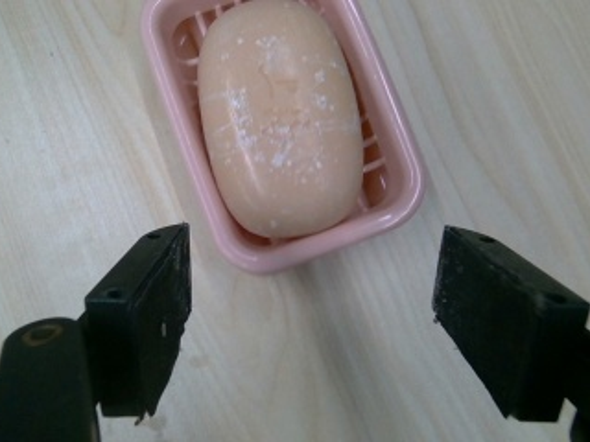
<question>Who's farther from the camera here, pixel [220, 100] or pixel [441, 179]?</question>
<answer>pixel [441, 179]</answer>
<question>Who's farther from the camera here, pixel [249, 177] or pixel [50, 148]?</question>
<answer>pixel [50, 148]</answer>
<question>Depth estimate for pixel [87, 80], please. No need to be exact.</question>
<answer>181 mm</answer>
<question>Depth to pixel [578, 260], please. No need to be exact.</question>
<answer>188 mm</answer>
<question>Could you estimate how far pixel [23, 275] is from the camera? No need to be exact.</question>
<answer>172 mm</answer>
<question>For the log: distance between pixel [220, 100] and pixel [441, 179]? No need to be exact.</question>
<answer>107 mm</answer>
